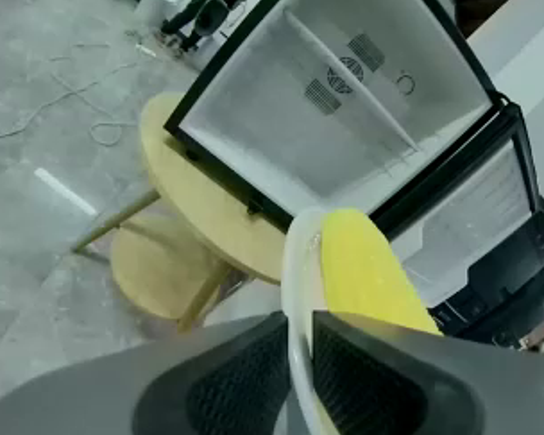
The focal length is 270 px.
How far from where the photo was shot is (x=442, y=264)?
24.18 inches

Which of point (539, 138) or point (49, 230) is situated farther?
point (49, 230)

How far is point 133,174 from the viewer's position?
4.369 feet

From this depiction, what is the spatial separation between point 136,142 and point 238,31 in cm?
137.2

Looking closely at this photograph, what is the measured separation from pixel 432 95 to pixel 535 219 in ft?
2.452

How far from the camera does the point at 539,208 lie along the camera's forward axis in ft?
1.741

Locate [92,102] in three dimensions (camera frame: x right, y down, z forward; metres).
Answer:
(-1.085, -0.648, 1.372)

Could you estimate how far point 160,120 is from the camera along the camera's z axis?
0.497 metres

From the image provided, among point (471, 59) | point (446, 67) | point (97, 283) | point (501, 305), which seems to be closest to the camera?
point (471, 59)

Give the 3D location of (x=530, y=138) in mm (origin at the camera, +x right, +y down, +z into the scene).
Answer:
(625, -174, 470)

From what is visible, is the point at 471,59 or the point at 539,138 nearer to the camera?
the point at 471,59

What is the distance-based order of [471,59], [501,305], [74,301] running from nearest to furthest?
1. [471,59]
2. [74,301]
3. [501,305]

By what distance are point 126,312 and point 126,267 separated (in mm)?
294

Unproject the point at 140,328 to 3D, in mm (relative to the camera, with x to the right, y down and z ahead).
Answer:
(-475, 408, 921)

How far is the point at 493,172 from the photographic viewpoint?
425mm

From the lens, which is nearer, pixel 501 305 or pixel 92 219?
pixel 92 219

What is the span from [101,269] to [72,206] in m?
0.292

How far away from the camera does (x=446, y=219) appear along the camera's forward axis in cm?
49.6

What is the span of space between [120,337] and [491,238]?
1.173 metres

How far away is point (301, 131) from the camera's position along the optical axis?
2.103 ft

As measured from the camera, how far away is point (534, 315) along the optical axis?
1.168 m

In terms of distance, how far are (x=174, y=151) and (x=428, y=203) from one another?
471 mm

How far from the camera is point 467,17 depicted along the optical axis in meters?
1.943
